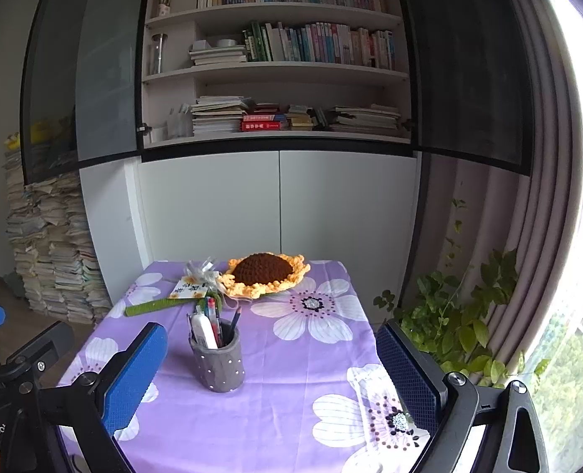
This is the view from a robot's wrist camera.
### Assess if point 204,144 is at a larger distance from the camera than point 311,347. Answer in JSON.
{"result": true}

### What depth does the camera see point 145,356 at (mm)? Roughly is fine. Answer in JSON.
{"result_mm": 79}

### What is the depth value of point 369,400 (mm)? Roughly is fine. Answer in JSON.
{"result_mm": 319}

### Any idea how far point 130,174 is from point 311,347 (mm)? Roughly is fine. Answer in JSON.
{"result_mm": 825}

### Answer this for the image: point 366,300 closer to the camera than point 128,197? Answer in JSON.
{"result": false}

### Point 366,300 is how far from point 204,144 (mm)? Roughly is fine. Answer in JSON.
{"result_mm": 921}

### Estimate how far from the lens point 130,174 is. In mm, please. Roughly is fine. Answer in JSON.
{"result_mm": 779}

